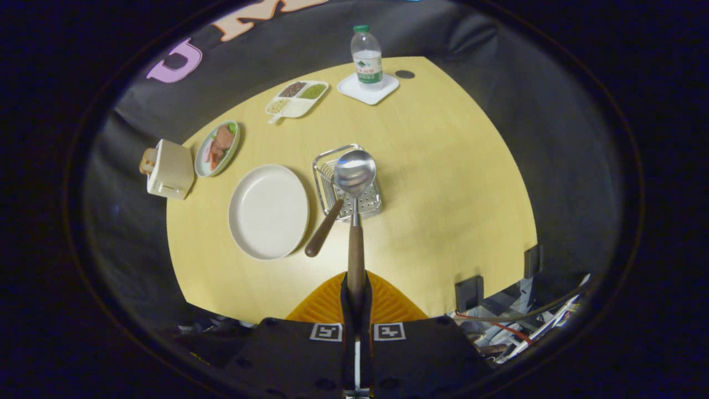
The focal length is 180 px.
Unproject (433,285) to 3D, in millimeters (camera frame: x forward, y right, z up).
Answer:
(266, 130, -154)

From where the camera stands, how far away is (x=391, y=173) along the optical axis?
326mm

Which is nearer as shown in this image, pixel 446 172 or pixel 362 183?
pixel 362 183

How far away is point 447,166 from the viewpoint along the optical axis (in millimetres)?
312

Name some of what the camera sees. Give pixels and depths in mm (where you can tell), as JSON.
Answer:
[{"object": "toaster", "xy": [169, 169]}, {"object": "wire cutlery holder", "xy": [327, 163]}, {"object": "water bottle", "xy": [367, 58]}, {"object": "white coaster", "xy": [382, 91], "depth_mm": 371}, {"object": "spoon", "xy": [354, 183], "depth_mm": 175}, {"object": "fork", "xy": [324, 228]}]

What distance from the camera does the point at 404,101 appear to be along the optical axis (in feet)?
1.187

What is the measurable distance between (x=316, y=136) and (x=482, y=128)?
1.293 ft

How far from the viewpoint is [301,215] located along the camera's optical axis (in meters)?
0.327

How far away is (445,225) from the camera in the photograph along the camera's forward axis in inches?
11.38

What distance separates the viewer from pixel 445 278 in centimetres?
26.5

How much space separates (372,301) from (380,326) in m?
0.029

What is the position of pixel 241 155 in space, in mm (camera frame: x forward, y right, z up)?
(404, -320, 162)

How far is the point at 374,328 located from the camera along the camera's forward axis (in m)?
0.063

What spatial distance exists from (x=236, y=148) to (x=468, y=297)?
2.247ft

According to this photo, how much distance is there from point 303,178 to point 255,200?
0.128 meters

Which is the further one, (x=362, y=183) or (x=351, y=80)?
(x=351, y=80)

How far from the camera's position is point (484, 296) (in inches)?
9.37

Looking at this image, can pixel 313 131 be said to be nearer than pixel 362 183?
No
